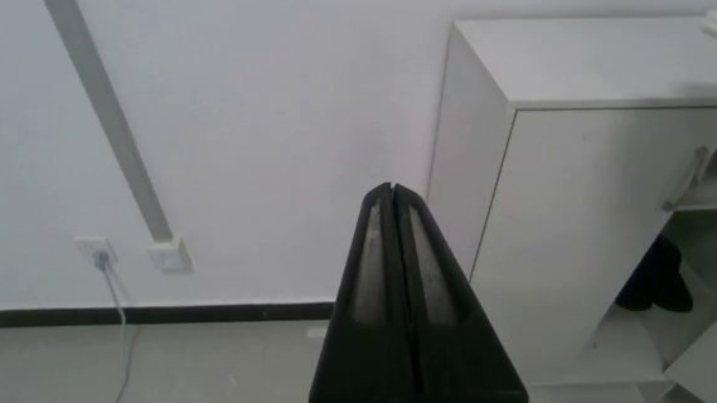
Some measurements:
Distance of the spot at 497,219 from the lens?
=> I'd estimate 57.9 centimetres.
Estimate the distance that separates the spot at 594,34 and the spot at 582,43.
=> Around 5.0 centimetres, point to point.
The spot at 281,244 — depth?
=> That's 103.0 centimetres.
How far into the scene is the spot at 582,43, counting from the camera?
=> That's 62.3 centimetres.
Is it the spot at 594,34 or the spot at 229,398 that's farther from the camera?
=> The spot at 229,398 is the more distant one.
